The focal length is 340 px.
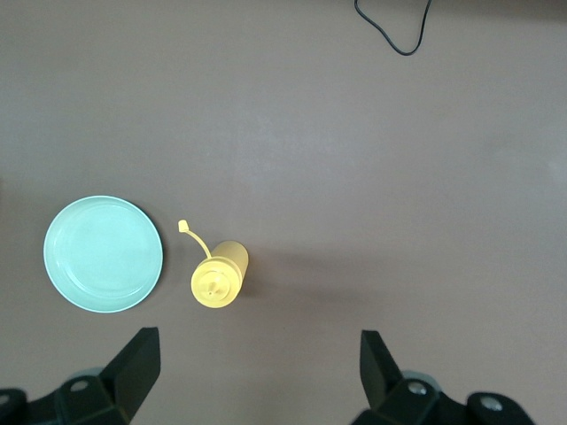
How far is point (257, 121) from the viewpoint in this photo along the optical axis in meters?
0.579

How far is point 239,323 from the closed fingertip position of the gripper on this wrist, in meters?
0.464

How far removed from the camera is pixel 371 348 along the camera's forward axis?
0.130m

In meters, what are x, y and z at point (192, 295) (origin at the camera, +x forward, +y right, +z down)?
(0.599, -0.163, 0.142)

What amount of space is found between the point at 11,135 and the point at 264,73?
0.443m

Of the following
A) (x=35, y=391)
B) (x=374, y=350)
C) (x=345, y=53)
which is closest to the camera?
(x=374, y=350)

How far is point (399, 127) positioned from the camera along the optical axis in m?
0.581

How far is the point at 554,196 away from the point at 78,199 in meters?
0.825

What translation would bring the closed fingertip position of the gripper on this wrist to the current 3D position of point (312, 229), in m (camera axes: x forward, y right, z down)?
(0.428, 0.056, -0.033)

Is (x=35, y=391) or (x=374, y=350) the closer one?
(x=374, y=350)

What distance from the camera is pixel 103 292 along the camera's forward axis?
588 millimetres

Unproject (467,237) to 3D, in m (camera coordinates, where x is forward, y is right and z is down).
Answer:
(0.595, 0.317, 0.042)

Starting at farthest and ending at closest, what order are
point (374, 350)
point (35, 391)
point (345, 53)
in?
1. point (35, 391)
2. point (345, 53)
3. point (374, 350)

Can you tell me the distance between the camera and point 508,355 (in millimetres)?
611

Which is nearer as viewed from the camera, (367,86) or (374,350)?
(374,350)

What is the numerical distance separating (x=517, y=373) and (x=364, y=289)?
1.055 ft

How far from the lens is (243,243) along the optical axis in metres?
0.593

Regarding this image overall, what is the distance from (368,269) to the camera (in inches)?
23.51

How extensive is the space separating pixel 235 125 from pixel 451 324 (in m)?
0.515

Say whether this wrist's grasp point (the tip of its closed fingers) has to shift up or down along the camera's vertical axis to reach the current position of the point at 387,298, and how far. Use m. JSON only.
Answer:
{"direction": "down", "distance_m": 0.090}

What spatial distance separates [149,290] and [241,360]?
0.203 meters

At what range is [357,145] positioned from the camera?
0.583 metres

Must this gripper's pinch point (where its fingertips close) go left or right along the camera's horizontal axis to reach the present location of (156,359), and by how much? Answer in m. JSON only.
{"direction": "left", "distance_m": 0.045}

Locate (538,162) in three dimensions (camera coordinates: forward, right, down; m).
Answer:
(0.587, 0.437, -0.089)

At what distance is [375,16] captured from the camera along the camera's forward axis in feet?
1.865

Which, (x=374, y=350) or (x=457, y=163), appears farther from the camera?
(x=457, y=163)

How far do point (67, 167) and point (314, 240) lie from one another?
0.442m
